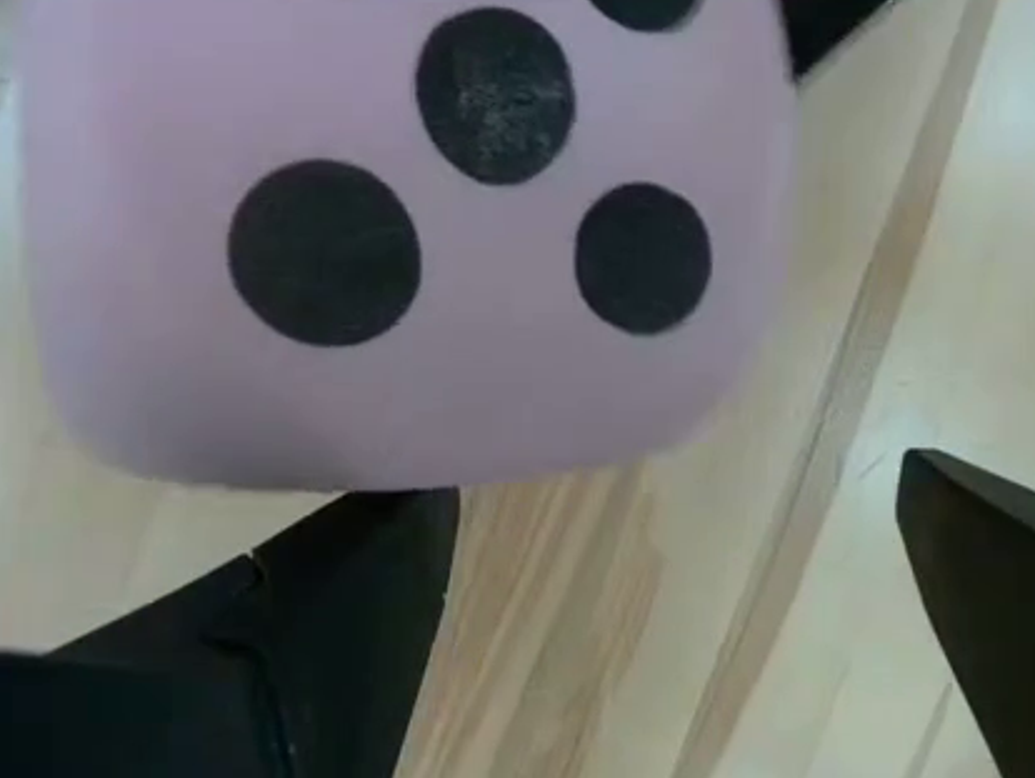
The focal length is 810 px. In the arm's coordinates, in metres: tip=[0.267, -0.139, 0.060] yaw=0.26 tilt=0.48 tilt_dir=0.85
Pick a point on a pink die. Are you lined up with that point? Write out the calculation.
Pink die: pixel (408, 98)
Where the gripper would land: (535, 402)
Gap right in the image ≈ -0.039 m
Gap up in the image ≈ 0.045 m
Image right, in the arm's axes = (cos(yaw), sin(yaw)) = (cos(0.26), sin(0.26)) = (0.966, 0.257)
Image up, in the arm's axes = (-sin(yaw), cos(yaw)) = (-0.257, 0.966)
Move = gap right × image right + gap up × image up = -0.039 × (0.966, 0.257) + 0.045 × (-0.257, 0.966) = (-0.049, 0.033) m
Target = tip + move = (0.267, -0.139) + (-0.049, 0.033) = (0.218, -0.106) m
Length of the move = √((-0.049)² + 0.033²) = 0.059 m
Lined up (within 0.02 m)? 0.059 ≥ 0.02, so no
